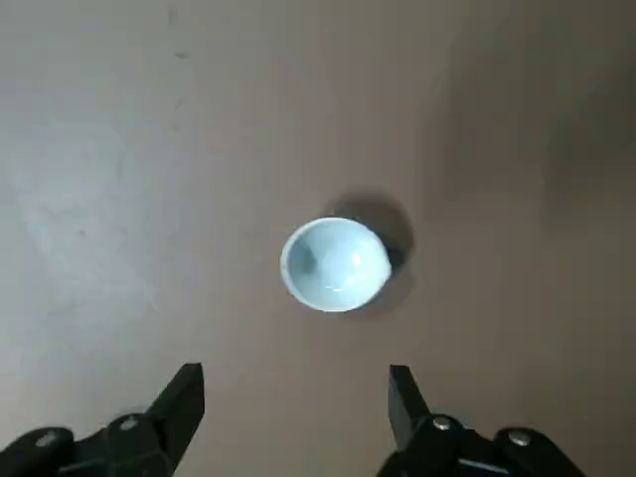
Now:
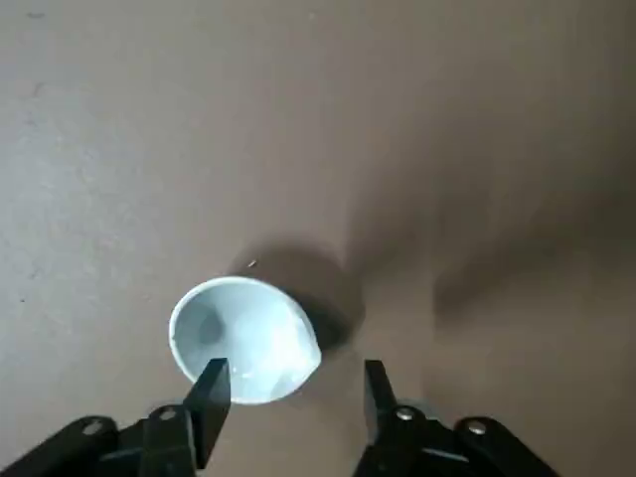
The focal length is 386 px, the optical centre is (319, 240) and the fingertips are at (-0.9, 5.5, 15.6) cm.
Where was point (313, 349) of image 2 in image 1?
[387, 266]
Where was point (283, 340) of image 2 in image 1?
[367, 261]
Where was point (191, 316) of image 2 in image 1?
[301, 248]
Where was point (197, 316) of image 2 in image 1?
[304, 248]
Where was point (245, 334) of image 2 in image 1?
[339, 259]
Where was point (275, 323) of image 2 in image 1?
[361, 249]
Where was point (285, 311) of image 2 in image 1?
[368, 238]
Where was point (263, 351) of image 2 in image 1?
[351, 270]
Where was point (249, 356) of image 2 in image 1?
[342, 275]
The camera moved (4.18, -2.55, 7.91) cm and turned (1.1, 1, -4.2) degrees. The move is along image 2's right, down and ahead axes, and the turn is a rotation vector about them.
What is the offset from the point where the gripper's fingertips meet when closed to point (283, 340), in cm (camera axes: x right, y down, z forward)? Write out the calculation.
Match in image 1: (367, 261)
Lens distortion: small
Corrected for the turn = (367, 261) rotated by (-1.1, -1, 4.2) degrees = (358, 272)
Shift in x = 358 − 283 = 75 px
Pixels from centre = 358 − 319 = 39 px
Depth = (focal length × move right − pixels from centre × move ahead) ÷ shift = (386 × 4.18 − 39 × 7.91) ÷ 75 = (1613.48 − 308.49) ÷ 75 = 1304.99 ÷ 75 = 17.4 cm
Right of the camera = (x − centre x) × depth ÷ focal length = (283 − 319) × 17.4 ÷ 386 = -1.6 cm
Down from the camera = (y − centre y) × depth ÷ focal length = (340 − 240) × 17.4 ÷ 386 = 4.5 cm
Offset = (right, down, depth) − fingertips = (-1.6, 4.5, 17.4) − (-0.9, 5.5, 15.6) = (-0.7, -1.0, 1.8) cm
Is that point where the fingertips would close? no
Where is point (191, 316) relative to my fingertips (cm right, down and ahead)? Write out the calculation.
Match in image 1: (301, 248)
Lens distortion: small
Corrected for the turn = (301, 248) rotated by (-1.1, -1, 4.2) degrees = (293, 254)
Shift in x = 293 − 191 = 102 px
Pixels from centre = 293 − 319 = -26 px
Depth = (focal length × move right − pixels from centre × move ahead) ÷ shift = (386 × 4.18 − (-26) × 7.91) ÷ 102 = (1613.48 − (-205.66)) ÷ 102 = 1819.14 ÷ 102 = 17.8 cm
Right of the camera = (x − centre x) × depth ÷ focal length = (191 − 319) × 17.8 ÷ 386 = -5.9 cm
Down from the camera = (y − centre y) × depth ÷ focal length = (316 − 240) × 17.8 ÷ 386 = 3.5 cm
Offset = (right, down, depth) − fingertips = (-5.9, 3.5, 17.8) − (-0.9, 5.5, 15.6) = (-5.0, -2.0, 2.2) cm
Is that point where the fingertips would close? no
